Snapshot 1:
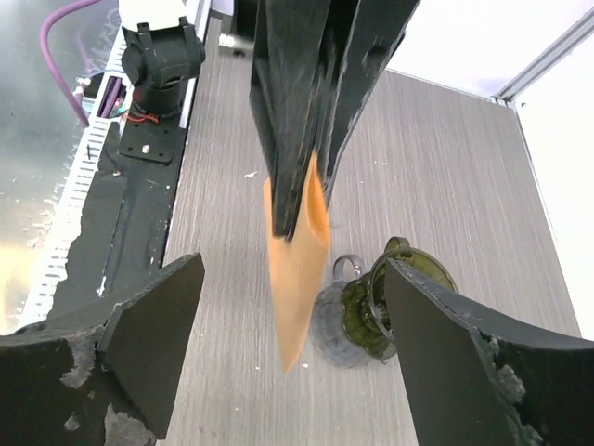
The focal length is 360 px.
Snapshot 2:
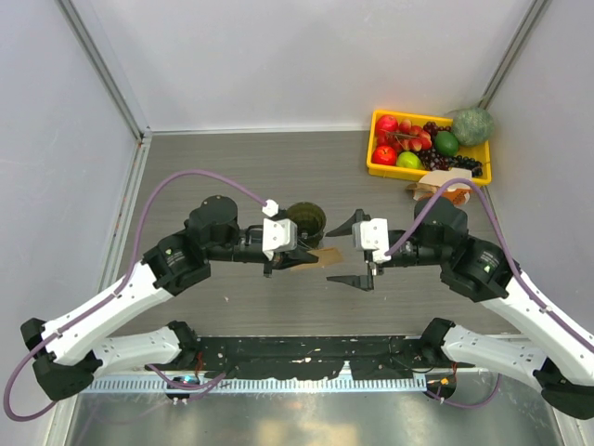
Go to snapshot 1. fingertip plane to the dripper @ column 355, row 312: 9cm
